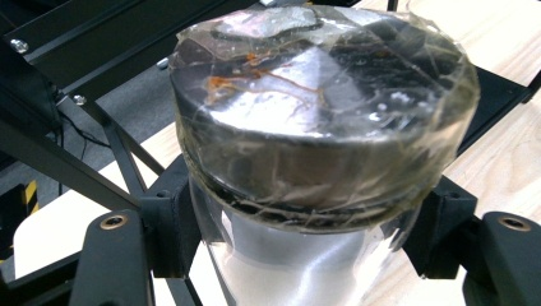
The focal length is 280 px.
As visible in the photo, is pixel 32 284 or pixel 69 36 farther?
pixel 69 36

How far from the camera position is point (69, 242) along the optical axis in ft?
1.285

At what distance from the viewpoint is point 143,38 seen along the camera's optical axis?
21.4 cm

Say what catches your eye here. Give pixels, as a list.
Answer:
- upright steel-lidded jar [319, 128]

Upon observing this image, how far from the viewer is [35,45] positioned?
0.176m

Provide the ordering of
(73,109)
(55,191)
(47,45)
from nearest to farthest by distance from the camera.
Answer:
(47,45) → (55,191) → (73,109)

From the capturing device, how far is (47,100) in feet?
4.997

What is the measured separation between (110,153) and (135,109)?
265 mm

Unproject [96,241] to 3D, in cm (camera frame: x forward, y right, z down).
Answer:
(6.2, -3.9, 2.0)

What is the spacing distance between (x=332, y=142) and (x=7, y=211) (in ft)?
5.249

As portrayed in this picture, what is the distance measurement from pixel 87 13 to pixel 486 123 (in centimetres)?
42.3

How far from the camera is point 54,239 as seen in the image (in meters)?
0.400

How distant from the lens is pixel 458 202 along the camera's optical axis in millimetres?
71

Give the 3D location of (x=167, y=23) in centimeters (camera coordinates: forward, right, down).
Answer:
(21.8, -8.1, -10.3)

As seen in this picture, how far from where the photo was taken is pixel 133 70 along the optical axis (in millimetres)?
226

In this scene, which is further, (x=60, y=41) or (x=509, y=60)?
(x=509, y=60)

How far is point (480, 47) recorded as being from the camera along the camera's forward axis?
16.41 inches

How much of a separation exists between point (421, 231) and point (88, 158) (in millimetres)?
1515
